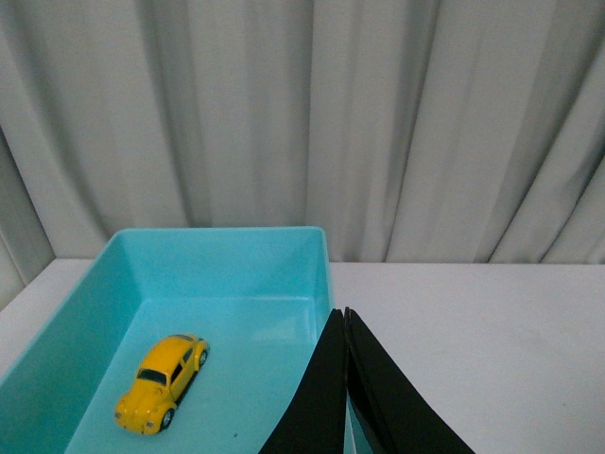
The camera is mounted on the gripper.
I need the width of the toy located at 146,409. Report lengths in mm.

48 millimeters

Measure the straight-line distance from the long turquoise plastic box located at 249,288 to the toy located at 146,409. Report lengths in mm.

189 millimeters

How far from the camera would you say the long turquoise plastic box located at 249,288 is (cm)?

47.6 centimeters

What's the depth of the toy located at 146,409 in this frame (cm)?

31.7 centimeters

